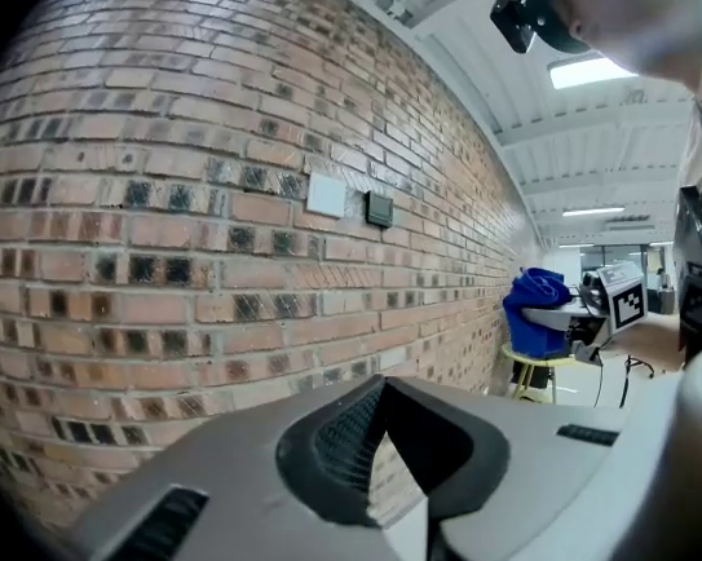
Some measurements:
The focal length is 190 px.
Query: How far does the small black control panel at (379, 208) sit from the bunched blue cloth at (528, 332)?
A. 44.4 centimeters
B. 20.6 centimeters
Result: A. 44.4 centimeters
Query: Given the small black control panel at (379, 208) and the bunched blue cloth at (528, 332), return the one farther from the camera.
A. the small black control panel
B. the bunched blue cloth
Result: A. the small black control panel
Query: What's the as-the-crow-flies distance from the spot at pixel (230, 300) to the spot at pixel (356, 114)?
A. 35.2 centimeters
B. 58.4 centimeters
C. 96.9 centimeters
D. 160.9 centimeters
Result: B. 58.4 centimeters
